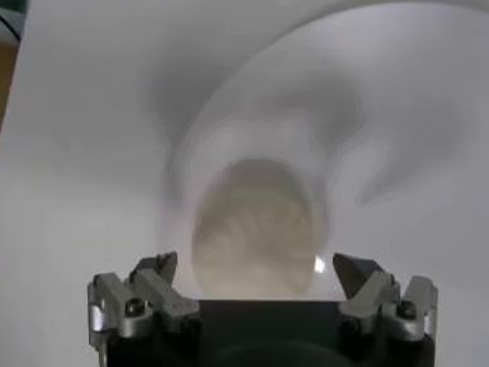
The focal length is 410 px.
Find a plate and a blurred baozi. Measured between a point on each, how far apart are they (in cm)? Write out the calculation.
Plate: at (459, 157), depth ≈ 27.2 cm
Blurred baozi: at (254, 221), depth ≈ 27.0 cm
Difference in the image plane ≈ 14.4 cm
Depth difference = 27.2 - 27.0 = 0.2 cm
Straight-line distance = √(difference in the image plane² + depth difference²) = √(14.4² + 0.2²) = 14.4 cm
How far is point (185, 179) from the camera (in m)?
0.267
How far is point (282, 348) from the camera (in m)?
0.138
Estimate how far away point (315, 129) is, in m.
0.273
